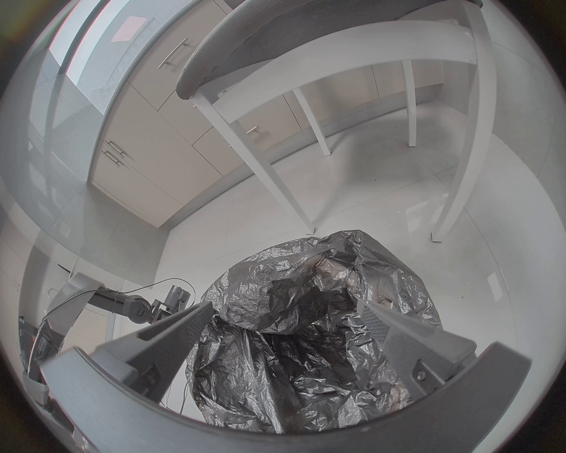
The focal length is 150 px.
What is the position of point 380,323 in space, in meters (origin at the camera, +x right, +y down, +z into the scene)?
(0.050, 0.049, 0.061)

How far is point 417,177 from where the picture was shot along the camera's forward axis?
1.136 ft

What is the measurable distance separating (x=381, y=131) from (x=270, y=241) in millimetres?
645

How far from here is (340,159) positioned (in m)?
0.544

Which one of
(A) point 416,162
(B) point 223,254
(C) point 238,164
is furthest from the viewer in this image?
(C) point 238,164

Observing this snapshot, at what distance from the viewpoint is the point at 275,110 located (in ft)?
1.700

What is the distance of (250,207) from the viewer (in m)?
0.674

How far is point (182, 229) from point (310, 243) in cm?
113.6

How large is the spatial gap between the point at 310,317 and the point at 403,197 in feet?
1.293

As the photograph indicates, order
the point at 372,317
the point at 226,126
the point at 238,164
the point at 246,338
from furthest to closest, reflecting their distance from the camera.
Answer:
the point at 238,164
the point at 226,126
the point at 246,338
the point at 372,317

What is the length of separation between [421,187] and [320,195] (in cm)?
31.3

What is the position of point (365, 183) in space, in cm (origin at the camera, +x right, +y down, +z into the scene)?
(26.1, -13.6, 43.2)

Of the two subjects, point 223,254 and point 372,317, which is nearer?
point 372,317

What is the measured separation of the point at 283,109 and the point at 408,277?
2.200ft

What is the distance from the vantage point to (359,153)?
506mm

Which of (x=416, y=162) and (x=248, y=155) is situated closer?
(x=248, y=155)

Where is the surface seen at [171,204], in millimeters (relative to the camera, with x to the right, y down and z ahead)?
(-720, -147, 843)

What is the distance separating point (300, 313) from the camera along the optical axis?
0.163 meters

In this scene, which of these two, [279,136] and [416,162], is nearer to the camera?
[416,162]

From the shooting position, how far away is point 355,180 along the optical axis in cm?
45.8

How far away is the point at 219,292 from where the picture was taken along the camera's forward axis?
0.534 ft

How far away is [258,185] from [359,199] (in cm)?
48.7

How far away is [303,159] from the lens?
66.1 cm
